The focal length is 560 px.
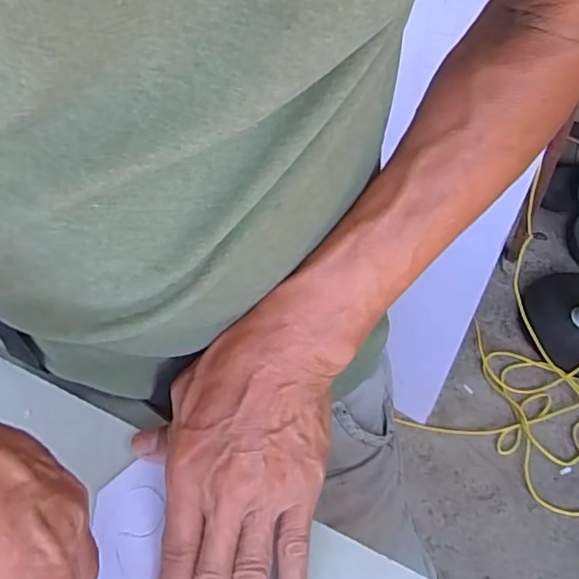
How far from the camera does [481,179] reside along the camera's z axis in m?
0.284

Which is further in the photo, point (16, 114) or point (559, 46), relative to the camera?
point (559, 46)

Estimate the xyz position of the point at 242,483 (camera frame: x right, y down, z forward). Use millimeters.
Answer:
(-22, 95, 297)

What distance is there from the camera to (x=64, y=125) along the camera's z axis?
21.4 cm

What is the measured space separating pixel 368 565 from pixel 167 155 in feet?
0.826

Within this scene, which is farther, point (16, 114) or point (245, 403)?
point (245, 403)

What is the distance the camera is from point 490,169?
0.283 metres

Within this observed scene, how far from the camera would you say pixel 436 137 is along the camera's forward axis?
0.935 feet

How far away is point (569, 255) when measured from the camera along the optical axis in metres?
1.343

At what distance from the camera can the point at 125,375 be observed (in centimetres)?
37.7

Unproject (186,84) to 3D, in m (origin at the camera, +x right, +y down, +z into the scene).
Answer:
(-0.035, -0.073, 0.195)

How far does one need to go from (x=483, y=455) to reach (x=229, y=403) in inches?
37.42

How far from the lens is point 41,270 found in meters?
0.263

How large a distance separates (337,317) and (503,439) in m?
0.961

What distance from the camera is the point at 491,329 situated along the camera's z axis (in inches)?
50.71

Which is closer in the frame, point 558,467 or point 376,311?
point 376,311

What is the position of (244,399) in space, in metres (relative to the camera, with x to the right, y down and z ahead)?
(-0.022, 0.055, 0.301)

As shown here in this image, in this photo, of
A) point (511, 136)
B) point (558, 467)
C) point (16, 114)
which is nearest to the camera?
point (16, 114)

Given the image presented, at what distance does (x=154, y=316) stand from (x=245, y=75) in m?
0.128

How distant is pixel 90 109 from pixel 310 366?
0.168 metres

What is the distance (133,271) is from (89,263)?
0.061ft

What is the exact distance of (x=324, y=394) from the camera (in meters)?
0.315

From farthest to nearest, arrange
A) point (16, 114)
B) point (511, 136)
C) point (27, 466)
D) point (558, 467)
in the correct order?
point (558, 467)
point (511, 136)
point (27, 466)
point (16, 114)
